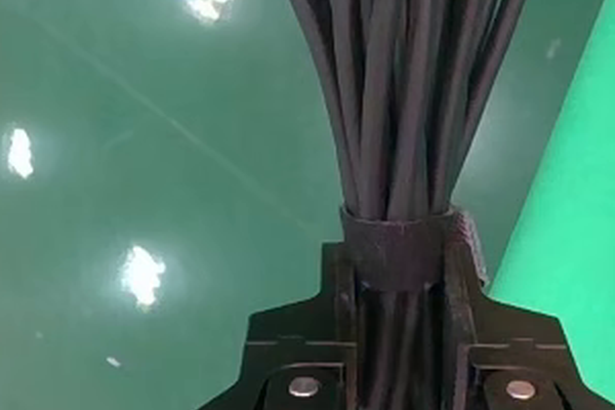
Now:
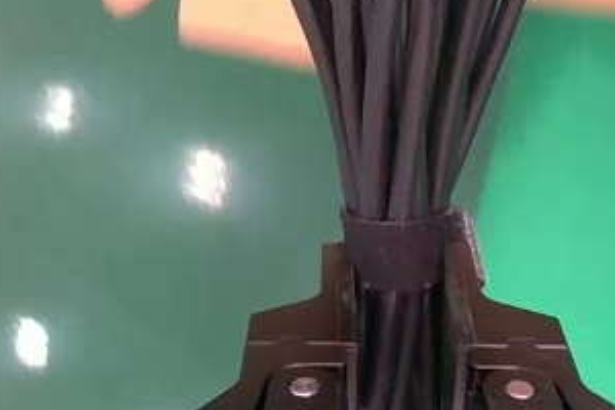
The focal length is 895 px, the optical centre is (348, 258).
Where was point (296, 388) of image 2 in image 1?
on the gripper
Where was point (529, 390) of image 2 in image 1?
on the gripper
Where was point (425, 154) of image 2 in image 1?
on the gripper
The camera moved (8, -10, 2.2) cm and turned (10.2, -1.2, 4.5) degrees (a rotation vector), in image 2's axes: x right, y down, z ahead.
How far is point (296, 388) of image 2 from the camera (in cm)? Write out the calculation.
In image 1: it moves with the camera, so can't triangulate
Depth by eye ≈ 12.2 cm
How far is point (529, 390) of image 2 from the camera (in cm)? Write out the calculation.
In image 1: it moves with the camera, so can't triangulate
Depth by eye ≈ 12.1 cm
